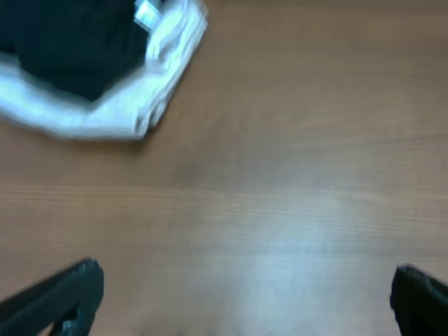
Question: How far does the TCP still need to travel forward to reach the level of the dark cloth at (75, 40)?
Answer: Around 30.6 cm

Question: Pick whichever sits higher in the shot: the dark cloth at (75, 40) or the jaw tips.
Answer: The dark cloth at (75, 40)

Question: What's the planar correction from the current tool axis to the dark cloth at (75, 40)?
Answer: Left: 20.2 cm / up: 5.2 cm

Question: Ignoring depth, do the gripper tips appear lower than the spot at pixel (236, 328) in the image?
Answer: No

